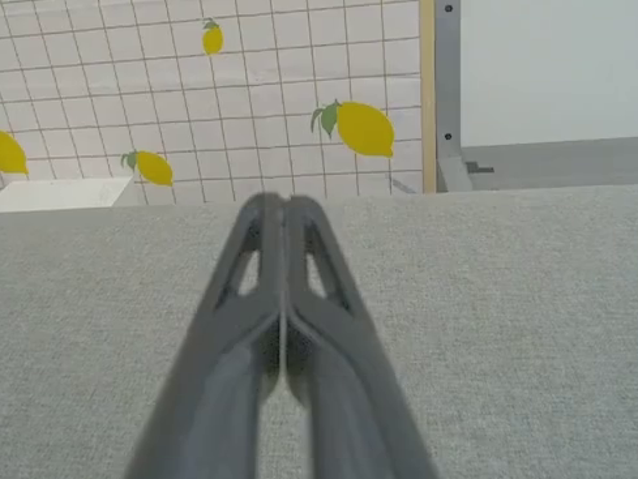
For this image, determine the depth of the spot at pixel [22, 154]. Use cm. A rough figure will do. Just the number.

101

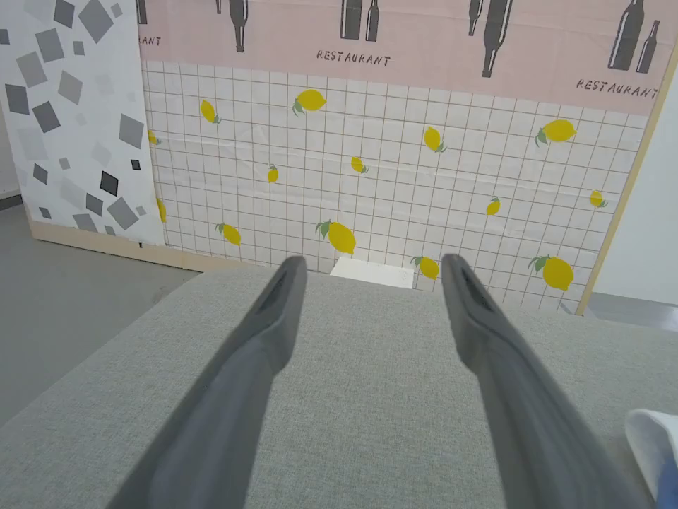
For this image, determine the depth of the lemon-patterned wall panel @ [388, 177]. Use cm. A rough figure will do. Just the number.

91

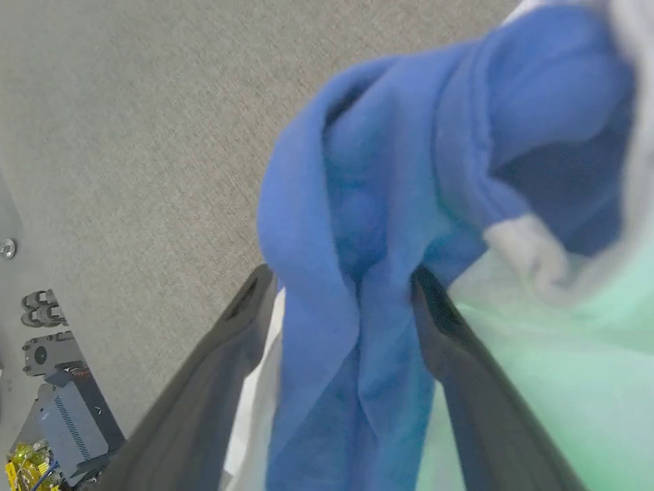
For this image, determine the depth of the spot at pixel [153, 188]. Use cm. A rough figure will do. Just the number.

18

